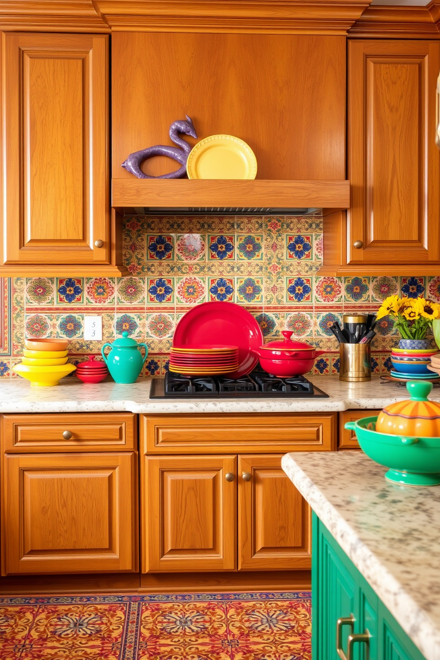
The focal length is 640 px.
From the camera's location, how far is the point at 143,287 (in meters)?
3.29

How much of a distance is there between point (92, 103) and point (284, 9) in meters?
0.94

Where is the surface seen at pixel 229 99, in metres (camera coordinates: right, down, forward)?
(0.04, -1.03, 2.87)

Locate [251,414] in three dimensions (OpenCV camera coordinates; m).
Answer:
(0.13, 0.35, 2.69)

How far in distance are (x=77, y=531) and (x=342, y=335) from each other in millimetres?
1514

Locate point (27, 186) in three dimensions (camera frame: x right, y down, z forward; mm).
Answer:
(-857, -639, 2872)

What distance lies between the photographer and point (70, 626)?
251 cm

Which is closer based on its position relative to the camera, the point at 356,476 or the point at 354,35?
the point at 356,476

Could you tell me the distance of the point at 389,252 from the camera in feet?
9.79

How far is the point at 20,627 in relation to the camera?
2499 millimetres

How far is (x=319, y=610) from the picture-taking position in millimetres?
1492

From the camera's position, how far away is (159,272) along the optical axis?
3.29 m

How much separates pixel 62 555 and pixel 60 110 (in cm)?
194

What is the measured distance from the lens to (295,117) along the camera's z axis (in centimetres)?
290

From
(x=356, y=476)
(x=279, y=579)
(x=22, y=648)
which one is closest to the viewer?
(x=356, y=476)

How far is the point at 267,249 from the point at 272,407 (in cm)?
99

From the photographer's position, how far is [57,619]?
256 cm

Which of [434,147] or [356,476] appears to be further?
[434,147]

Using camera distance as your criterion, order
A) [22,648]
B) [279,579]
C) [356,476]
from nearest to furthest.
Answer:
[356,476] → [22,648] → [279,579]

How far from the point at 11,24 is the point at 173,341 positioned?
1.60 metres

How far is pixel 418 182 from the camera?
2.97m

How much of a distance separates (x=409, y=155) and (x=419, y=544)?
2316 millimetres
